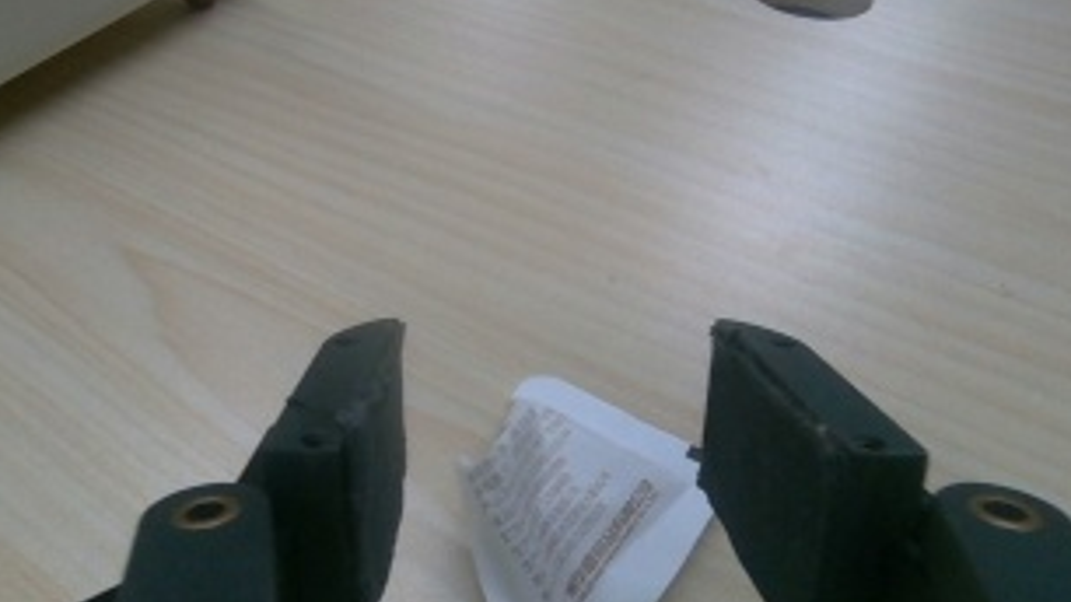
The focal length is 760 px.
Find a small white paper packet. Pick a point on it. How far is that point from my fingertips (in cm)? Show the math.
Where the fingertips would meet: at (545, 369), depth ≈ 11.2 cm
Small white paper packet: at (586, 505), depth ≈ 14.6 cm
Ahead = object depth - fingertip depth = 14.6 - 11.2 = 3.4 cm
Right of the fingertips ≈ 1.0 cm
Down from the fingertips ≈ 2.8 cm
Distance = √(ahead² + right² + down²) = √(3.4² + 1.0² + 2.8²) = 4.5 cm
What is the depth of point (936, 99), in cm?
25.7
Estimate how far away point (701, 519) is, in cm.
15.1
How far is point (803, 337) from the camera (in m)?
0.186
